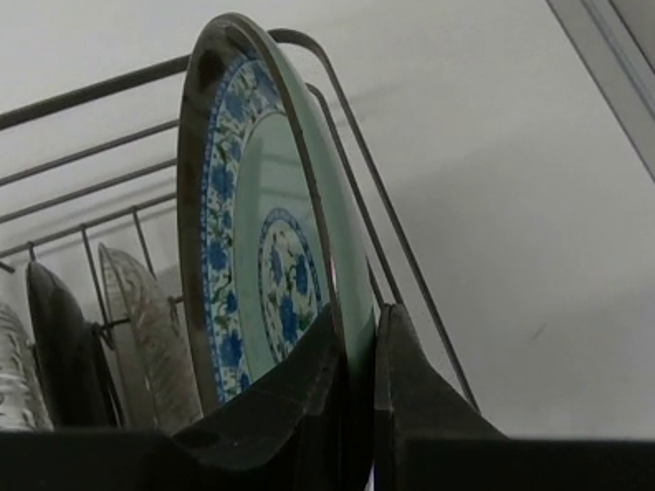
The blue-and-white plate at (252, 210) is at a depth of 20.5 centimeters.
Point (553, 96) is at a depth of 41.5 centimeters.
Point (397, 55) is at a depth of 43.1 centimeters.
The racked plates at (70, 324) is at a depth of 26.7 centimeters.
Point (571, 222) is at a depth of 39.0 centimeters.
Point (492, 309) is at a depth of 37.8 centimeters.
